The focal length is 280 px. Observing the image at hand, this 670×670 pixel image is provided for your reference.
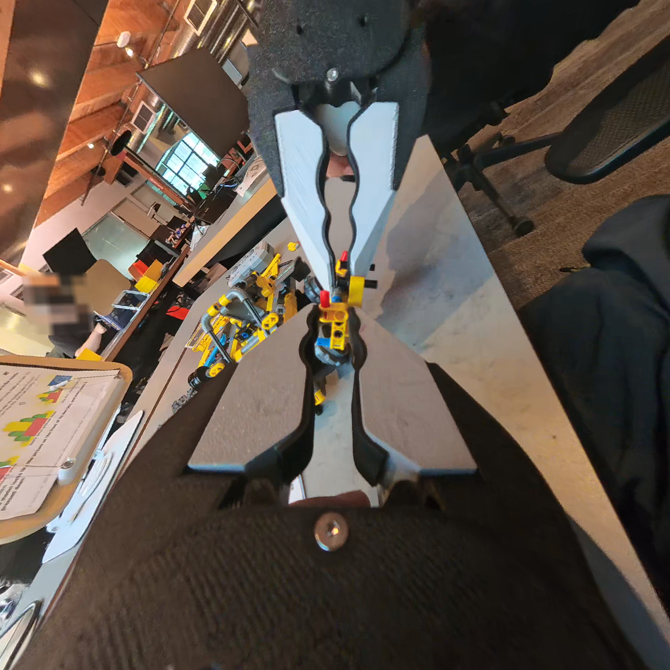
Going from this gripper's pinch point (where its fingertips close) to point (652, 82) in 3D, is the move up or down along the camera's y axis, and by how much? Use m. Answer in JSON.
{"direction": "up", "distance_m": 0.184}

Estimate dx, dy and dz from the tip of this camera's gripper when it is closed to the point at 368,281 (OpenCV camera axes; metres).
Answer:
(0.020, -0.016, 0.012)

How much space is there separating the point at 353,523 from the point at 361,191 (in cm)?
15.2

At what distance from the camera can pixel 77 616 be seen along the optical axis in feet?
0.143

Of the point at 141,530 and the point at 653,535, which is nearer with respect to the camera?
the point at 141,530

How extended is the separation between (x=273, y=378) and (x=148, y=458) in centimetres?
3.7

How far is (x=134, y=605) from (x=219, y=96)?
1.627m

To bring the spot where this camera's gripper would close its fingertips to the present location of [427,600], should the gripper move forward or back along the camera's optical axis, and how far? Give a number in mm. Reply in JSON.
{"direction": "back", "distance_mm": 110}

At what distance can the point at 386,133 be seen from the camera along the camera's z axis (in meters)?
0.145

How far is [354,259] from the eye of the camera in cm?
16.1

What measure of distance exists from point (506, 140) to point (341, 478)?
5.687ft

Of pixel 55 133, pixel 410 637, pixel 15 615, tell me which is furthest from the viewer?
pixel 55 133

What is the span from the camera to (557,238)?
3.037 feet

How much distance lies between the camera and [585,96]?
1.194 meters

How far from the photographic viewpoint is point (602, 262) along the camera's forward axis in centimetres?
22.8

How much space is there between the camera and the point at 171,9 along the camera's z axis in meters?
4.941

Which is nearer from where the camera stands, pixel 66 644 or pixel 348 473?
pixel 66 644

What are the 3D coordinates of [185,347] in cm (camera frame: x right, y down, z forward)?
(-33.8, 2.8, 63.5)

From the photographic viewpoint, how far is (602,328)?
0.655 ft

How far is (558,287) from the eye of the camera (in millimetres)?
251

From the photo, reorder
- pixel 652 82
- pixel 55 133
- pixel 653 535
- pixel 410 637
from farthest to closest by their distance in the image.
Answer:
1. pixel 55 133
2. pixel 652 82
3. pixel 653 535
4. pixel 410 637

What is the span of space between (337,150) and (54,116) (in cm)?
533.4

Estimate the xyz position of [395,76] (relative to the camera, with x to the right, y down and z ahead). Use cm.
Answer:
(3.0, -12.8, 13.9)

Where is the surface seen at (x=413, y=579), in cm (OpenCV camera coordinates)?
(1.2, 3.9, 4.4)

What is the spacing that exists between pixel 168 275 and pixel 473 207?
1.969 meters

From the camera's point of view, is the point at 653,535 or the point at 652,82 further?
the point at 652,82

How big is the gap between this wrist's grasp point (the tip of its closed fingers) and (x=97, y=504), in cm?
54.2
